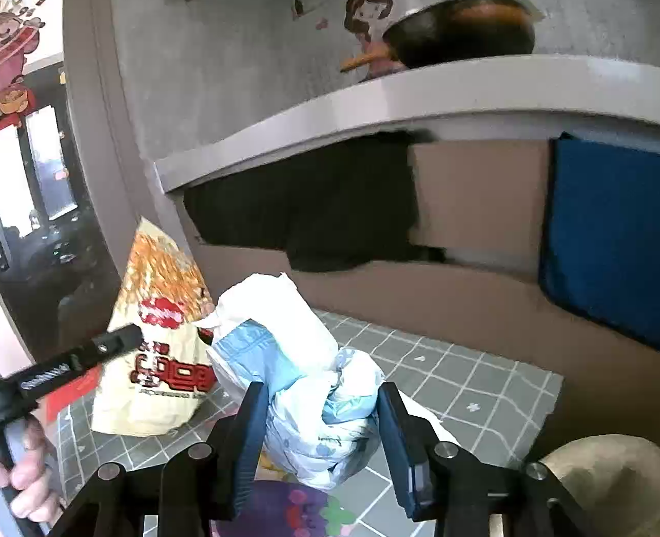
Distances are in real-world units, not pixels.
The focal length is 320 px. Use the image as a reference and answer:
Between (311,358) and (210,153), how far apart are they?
1.958ft

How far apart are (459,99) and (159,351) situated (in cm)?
34.5

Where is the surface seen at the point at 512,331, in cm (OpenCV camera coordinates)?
(22.5, 7.1, 33.7)

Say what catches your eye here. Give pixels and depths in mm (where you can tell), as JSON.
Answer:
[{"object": "beige bin", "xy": [632, 514]}, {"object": "purple wrapper", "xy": [287, 519], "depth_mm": 177}]

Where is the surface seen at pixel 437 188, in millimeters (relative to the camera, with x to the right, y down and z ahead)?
(122, -94, 343)

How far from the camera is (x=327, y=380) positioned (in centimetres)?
10.4

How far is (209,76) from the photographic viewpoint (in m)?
0.89

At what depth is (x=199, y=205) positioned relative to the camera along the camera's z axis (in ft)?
2.40

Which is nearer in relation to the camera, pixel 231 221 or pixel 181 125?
pixel 231 221

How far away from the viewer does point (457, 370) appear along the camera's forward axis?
35.4 cm

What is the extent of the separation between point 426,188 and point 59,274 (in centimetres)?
125.2

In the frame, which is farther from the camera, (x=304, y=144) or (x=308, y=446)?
(x=304, y=144)

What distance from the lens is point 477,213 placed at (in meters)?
0.32

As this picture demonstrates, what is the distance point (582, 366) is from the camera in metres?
0.28

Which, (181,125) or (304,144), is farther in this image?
(181,125)

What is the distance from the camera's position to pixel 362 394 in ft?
0.33

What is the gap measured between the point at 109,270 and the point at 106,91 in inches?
26.56

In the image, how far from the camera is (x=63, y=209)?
2.376 ft
